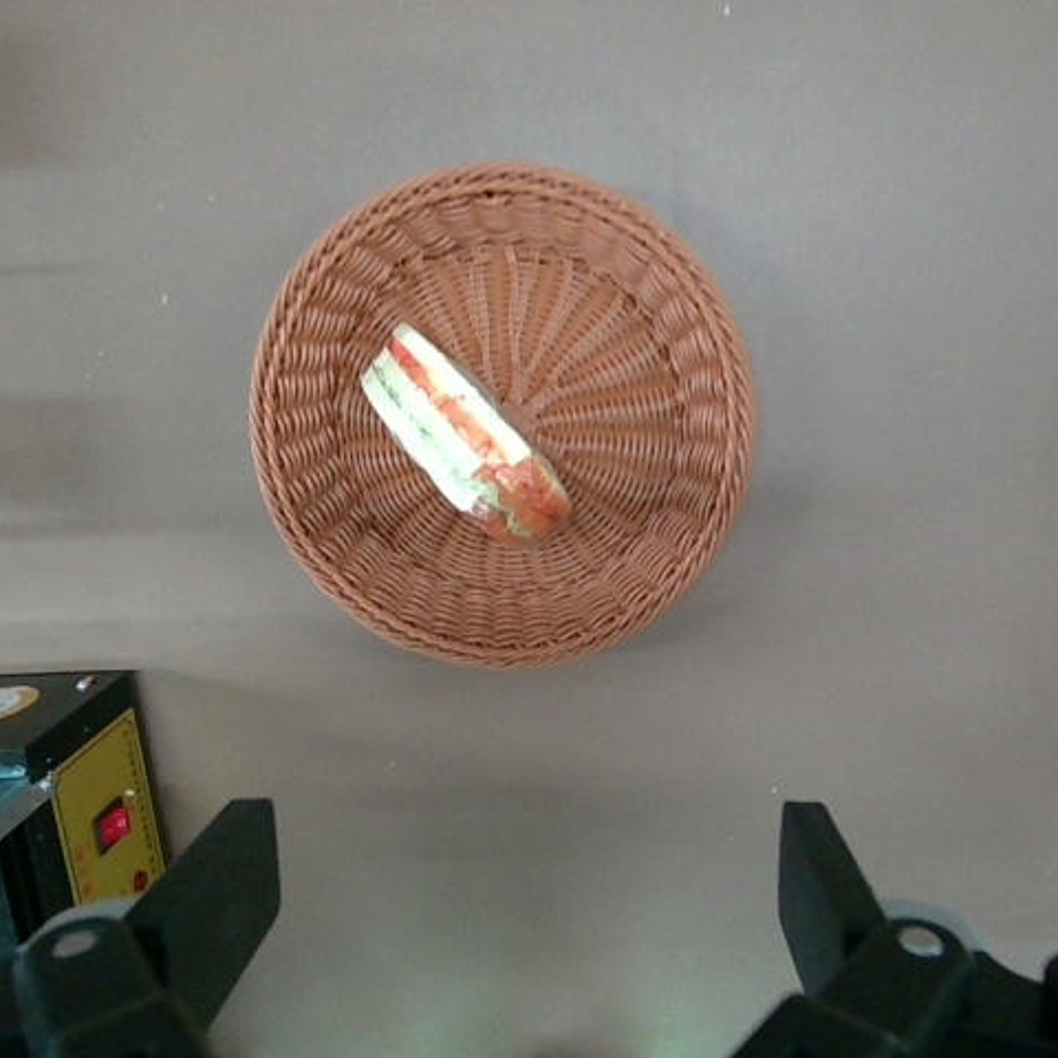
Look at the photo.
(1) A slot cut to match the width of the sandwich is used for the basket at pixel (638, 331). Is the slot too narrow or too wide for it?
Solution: Too narrow.
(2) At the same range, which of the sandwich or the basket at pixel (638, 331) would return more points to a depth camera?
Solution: The basket.
